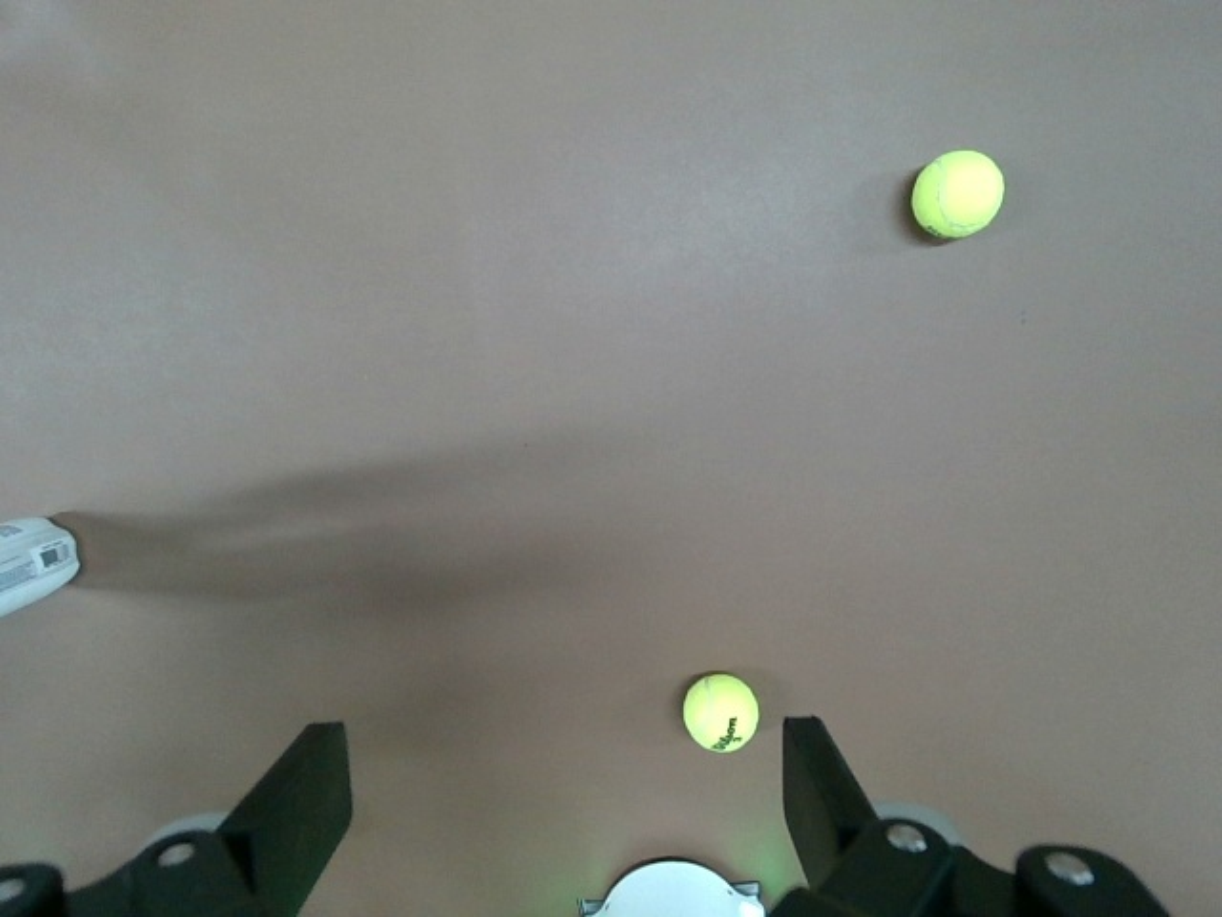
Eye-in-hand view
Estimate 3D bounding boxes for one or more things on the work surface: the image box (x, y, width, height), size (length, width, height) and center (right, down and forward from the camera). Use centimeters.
1. yellow tennis ball: [911, 151, 93, 88], [6.0, 5.7, 5.5], [27.0, -20.8, 58.4] cm
2. yellow tennis ball: [684, 674, 74, 79], [6.4, 5.8, 5.6], [10.0, 22.9, 67.7] cm

